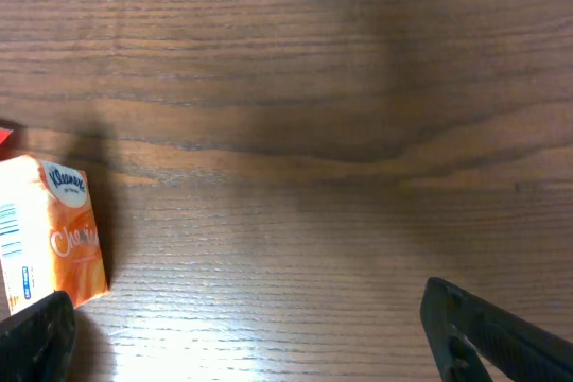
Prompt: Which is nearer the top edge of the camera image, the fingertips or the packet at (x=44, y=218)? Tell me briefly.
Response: The packet at (x=44, y=218) is closer to the top edge than the fingertips.

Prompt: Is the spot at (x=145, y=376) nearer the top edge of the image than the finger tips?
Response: No.

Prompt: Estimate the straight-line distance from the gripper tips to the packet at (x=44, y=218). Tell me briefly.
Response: Distance from the fingertips to the packet at (x=44, y=218): 10.9 centimetres.

